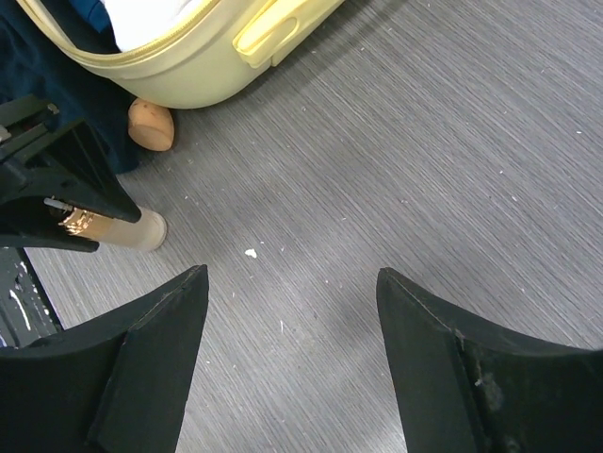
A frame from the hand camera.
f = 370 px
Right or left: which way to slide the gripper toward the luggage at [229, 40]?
Left
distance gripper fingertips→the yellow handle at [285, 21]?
7.3 in
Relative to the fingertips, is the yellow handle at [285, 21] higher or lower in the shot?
Higher
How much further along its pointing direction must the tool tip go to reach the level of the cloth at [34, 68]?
7.8 in
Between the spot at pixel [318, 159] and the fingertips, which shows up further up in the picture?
The spot at pixel [318, 159]
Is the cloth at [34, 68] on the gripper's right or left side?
Left
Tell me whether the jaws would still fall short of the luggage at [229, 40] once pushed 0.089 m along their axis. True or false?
True
